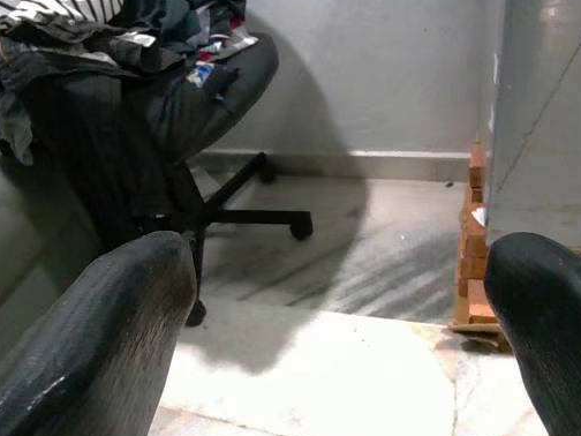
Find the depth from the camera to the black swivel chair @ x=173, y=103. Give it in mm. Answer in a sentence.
Measured from the camera, the black swivel chair @ x=173, y=103 is 846 mm away.

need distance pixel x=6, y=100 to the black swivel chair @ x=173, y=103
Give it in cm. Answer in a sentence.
distance from pixel x=6, y=100 to the black swivel chair @ x=173, y=103 is roughly 28.5 cm

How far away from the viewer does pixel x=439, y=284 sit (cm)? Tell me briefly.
Pixel x=439, y=284 has a depth from the camera of 102.4 cm.

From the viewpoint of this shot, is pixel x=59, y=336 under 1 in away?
no

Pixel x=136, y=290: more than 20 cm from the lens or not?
no

